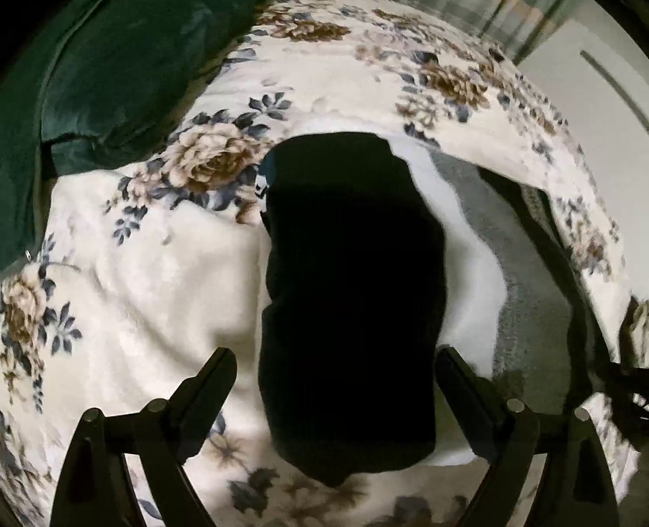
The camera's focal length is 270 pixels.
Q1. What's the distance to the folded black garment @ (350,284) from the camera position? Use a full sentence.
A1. The estimated depth of the folded black garment @ (350,284) from the camera is 112 mm.

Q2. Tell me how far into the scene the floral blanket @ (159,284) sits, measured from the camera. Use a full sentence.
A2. The floral blanket @ (159,284) appears at a camera distance of 181 mm.

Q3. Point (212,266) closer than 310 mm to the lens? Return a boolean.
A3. True

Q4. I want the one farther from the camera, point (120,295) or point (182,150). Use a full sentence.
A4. Seen from the camera, of point (120,295) and point (182,150) the further one is point (182,150).

